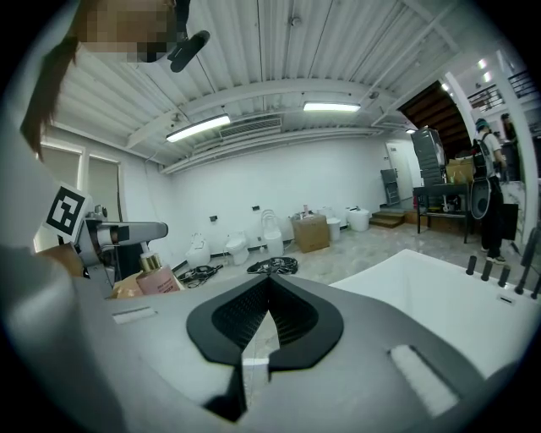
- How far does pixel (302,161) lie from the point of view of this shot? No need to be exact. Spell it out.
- Three hundred three centimetres.
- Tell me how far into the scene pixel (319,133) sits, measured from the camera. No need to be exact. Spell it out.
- Two hundred sixty-four centimetres.
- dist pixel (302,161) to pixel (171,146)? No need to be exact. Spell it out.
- Three hundred eleven centimetres.
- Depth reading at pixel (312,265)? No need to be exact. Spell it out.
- One hundred eighty-three centimetres.
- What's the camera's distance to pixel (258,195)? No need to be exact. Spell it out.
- Three hundred three centimetres.
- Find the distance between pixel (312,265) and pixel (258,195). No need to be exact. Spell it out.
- One hundred ninety-five centimetres.
